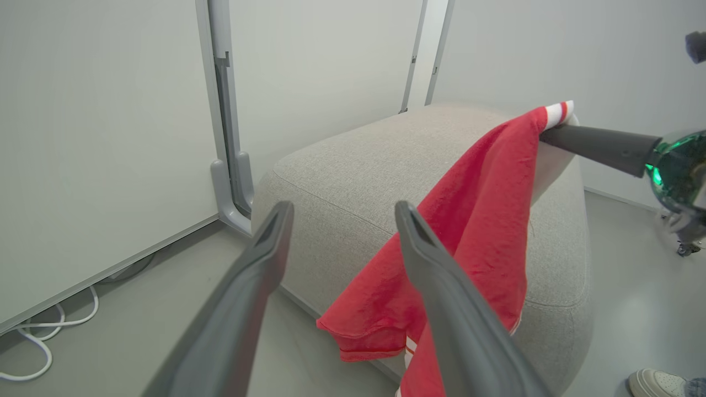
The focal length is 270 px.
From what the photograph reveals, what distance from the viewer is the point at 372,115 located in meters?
1.29

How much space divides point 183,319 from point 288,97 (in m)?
0.65

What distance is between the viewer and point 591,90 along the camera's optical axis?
101.0cm

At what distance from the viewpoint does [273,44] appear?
71.7 cm

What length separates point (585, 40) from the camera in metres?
0.96

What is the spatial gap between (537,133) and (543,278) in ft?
0.72

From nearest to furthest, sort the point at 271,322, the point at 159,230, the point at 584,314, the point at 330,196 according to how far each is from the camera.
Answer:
the point at 584,314
the point at 330,196
the point at 271,322
the point at 159,230

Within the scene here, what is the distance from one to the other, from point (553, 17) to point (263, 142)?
1175 mm

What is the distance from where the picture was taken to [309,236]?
43.0 centimetres

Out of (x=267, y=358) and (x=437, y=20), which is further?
(x=437, y=20)

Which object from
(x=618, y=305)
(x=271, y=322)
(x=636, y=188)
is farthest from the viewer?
(x=636, y=188)

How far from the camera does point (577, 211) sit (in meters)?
0.44

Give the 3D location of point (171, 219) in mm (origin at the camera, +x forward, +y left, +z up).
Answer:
(658, 454, -70)

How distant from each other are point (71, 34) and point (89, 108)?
119 mm

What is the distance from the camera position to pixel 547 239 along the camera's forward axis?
0.35m

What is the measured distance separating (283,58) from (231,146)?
0.29m

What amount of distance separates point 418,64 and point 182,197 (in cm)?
128.1

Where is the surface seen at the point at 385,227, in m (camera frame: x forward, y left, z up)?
(0.371, -0.044, -0.051)

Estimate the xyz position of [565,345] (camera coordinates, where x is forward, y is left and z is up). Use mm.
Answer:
(282, -230, -168)

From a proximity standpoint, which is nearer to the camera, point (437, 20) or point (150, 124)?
point (150, 124)

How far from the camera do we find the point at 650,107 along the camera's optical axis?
3.055 ft

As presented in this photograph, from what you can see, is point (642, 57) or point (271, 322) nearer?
point (271, 322)

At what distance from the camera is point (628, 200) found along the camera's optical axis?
47.07 inches
